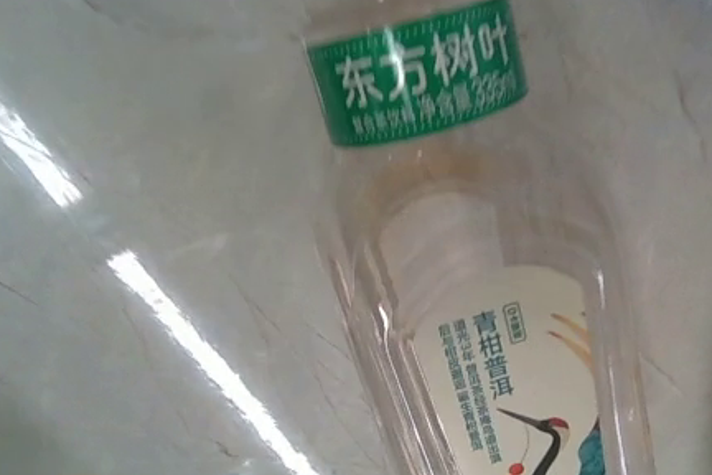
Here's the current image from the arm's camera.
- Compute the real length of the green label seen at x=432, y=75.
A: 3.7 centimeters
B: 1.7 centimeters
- A
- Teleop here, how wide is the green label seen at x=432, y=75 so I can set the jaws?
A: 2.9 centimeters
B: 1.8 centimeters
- B
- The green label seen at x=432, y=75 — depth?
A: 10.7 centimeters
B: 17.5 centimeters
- A
